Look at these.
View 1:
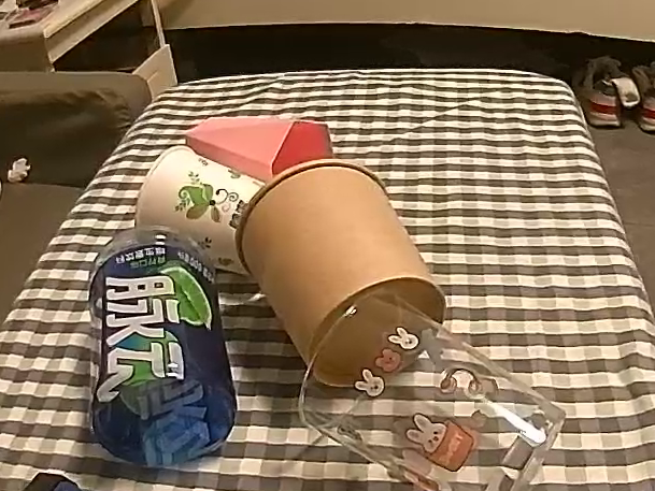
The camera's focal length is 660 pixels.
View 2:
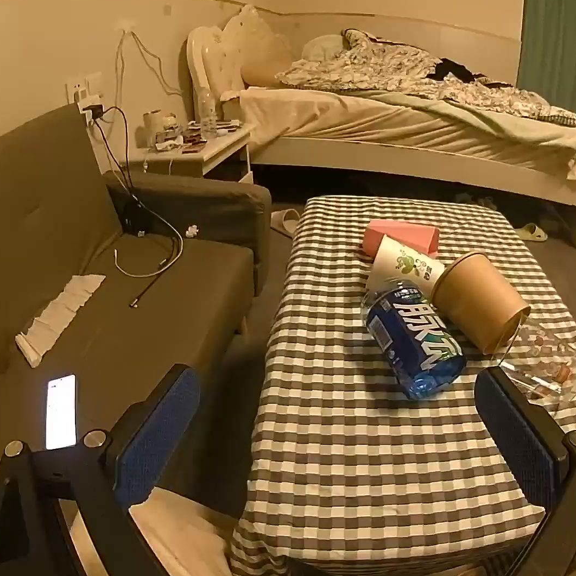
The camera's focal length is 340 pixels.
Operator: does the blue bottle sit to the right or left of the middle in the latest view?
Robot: right
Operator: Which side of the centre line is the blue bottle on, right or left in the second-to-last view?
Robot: left
